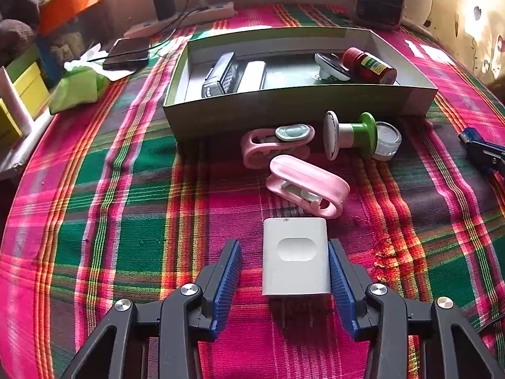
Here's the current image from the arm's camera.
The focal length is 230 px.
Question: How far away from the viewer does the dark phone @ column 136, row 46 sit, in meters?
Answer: 0.289 meters

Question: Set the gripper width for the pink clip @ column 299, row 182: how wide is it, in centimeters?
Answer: 2.6 centimeters

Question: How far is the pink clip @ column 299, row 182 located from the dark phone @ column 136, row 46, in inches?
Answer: 15.3 inches

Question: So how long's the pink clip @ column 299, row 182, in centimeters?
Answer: 4.4 centimeters

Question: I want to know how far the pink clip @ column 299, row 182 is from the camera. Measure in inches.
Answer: 4.9 inches

